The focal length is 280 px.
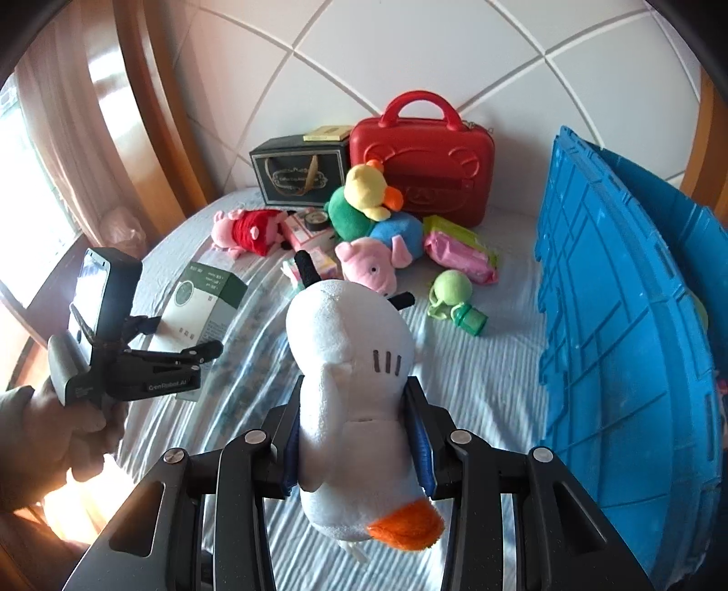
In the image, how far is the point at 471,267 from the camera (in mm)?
441

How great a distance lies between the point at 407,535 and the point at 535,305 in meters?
0.485

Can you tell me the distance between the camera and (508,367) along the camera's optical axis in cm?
37.7

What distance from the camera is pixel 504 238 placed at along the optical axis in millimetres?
561

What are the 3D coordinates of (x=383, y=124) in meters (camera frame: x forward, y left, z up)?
(0.453, -0.046, 0.353)

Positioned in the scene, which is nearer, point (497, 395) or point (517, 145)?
point (497, 395)

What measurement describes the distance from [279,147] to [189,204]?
49.8cm

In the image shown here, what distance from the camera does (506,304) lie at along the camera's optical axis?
447mm

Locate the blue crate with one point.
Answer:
[628,328]

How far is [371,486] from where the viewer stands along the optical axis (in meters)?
0.080

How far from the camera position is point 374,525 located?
0.244ft

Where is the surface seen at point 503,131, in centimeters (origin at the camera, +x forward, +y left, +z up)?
(50.2, -33.8, 41.9)

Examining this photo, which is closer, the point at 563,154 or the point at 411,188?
the point at 563,154

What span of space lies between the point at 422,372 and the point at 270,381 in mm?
232

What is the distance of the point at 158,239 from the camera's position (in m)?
0.873

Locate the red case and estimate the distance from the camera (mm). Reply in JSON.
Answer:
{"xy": [421, 171], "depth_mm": 497}

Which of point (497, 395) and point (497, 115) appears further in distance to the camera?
point (497, 115)

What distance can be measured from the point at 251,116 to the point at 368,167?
0.441 m

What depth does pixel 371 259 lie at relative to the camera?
1.443 ft
